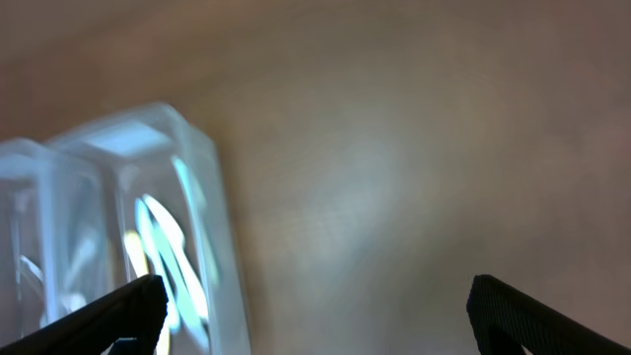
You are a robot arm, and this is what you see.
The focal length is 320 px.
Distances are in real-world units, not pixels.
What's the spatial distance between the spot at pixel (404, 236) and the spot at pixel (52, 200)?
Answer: roughly 413 millimeters
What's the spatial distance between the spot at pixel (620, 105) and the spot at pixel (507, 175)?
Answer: roughly 137 millimeters
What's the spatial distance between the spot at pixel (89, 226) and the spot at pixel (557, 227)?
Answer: roughly 602 millimeters
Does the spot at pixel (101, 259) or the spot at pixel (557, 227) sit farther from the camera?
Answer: the spot at pixel (101, 259)
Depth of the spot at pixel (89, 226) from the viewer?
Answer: roughly 464 millimeters
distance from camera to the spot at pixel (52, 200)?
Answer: roughly 371 millimeters
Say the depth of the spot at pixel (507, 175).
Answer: roughly 357 millimeters
